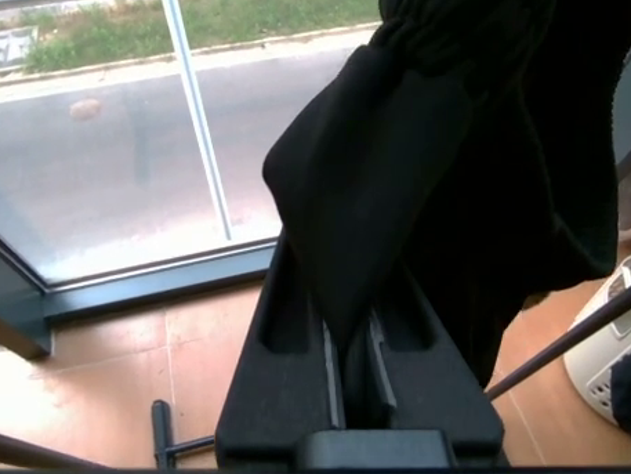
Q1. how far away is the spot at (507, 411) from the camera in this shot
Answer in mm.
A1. Its depth is about 1080 mm.

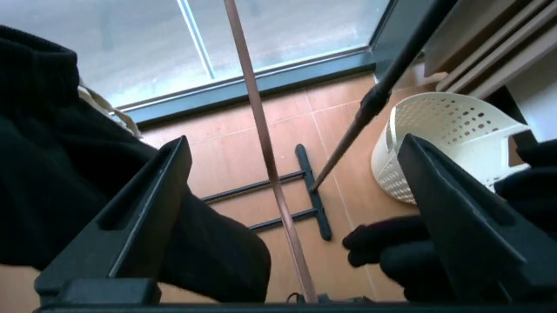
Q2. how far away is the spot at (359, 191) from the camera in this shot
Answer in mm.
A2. Its depth is about 1119 mm.

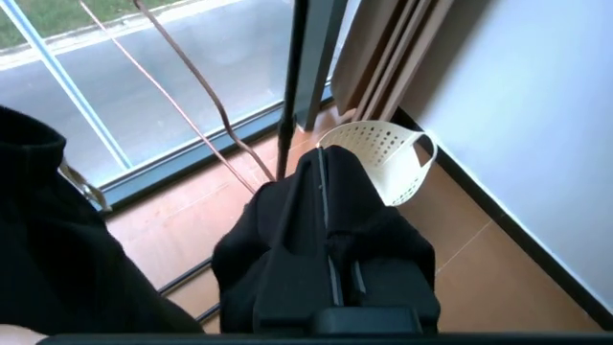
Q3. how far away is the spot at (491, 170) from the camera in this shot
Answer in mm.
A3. Its depth is about 1343 mm.

